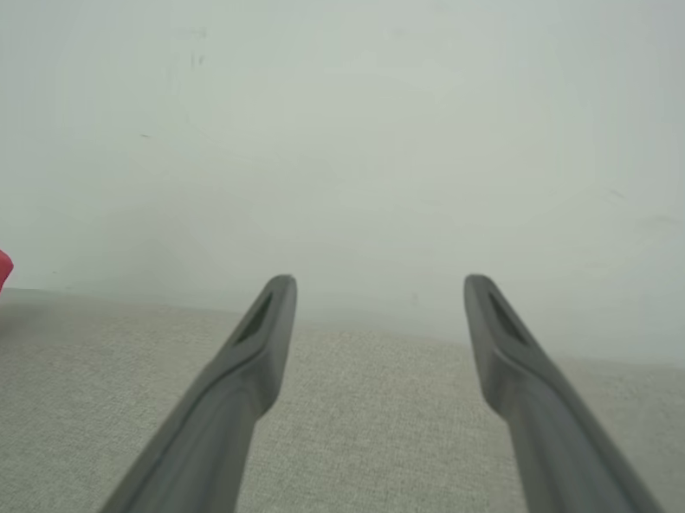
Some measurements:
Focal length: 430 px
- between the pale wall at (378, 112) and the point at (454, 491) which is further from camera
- The pale wall at (378, 112)
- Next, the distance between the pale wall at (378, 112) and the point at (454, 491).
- 15.9 inches
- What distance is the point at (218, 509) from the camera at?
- 2.6 inches
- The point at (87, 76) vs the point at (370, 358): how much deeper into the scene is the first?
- 10.7 inches
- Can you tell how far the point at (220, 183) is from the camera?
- 23.5 inches
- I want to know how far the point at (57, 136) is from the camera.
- 26.3 inches
